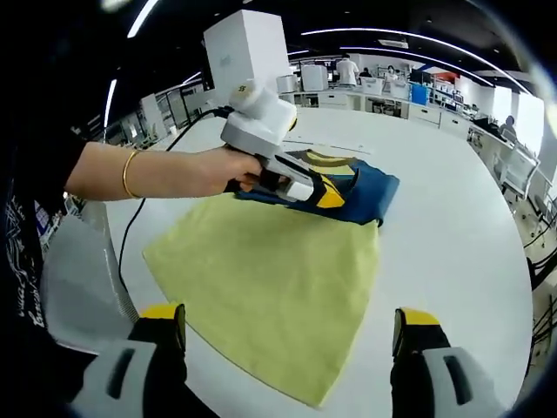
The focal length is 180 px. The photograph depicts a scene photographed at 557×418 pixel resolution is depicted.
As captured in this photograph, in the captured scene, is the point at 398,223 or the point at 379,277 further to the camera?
the point at 398,223

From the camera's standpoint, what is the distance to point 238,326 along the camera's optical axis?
17.0cm

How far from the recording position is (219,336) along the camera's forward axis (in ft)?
0.534

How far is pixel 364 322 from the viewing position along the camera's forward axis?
0.509 ft

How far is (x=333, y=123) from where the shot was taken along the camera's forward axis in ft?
2.144

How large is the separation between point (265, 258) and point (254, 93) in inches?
7.50

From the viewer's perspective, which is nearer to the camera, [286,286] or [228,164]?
[228,164]

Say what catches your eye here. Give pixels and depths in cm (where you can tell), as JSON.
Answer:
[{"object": "dark blue garment", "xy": [365, 193], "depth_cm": 28.2}, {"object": "yellow-green template", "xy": [269, 286], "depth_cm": 20.2}, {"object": "white pillar", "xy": [248, 51]}]

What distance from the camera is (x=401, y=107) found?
10.216 ft

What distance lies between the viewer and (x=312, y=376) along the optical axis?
12.4 centimetres

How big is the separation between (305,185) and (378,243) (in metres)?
0.123

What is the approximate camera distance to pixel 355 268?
19.8cm

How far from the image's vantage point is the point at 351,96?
1.883 metres

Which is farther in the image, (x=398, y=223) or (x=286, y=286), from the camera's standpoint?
(x=398, y=223)

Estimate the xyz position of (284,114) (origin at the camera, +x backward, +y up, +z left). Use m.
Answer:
(-0.161, 0.109, 0.004)

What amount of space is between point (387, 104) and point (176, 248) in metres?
4.690

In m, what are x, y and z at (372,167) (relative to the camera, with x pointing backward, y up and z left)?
(-0.353, 0.120, -0.182)

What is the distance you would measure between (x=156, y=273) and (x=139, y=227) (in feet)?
0.609
